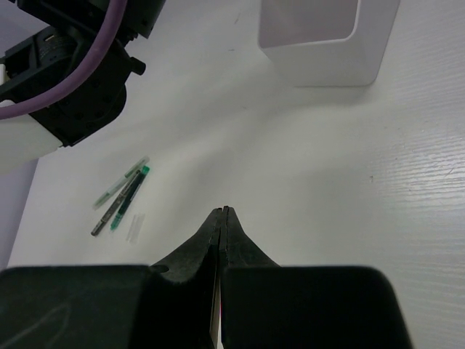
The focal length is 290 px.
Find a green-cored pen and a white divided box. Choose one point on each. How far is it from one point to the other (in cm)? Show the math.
Green-cored pen: at (139, 179), depth ≈ 44.5 cm
White divided box: at (322, 43), depth ≈ 22.5 cm
Difference across the image ≈ 24.2 cm
Depth difference = 44.5 − 22.5 = 22.0 cm
Distance = √(difference across the image² + depth difference²) = √(24.2² + 22.0²) = 32.7 cm
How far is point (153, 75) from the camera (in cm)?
51.7
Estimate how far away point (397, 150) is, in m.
0.239
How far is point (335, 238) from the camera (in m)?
0.250
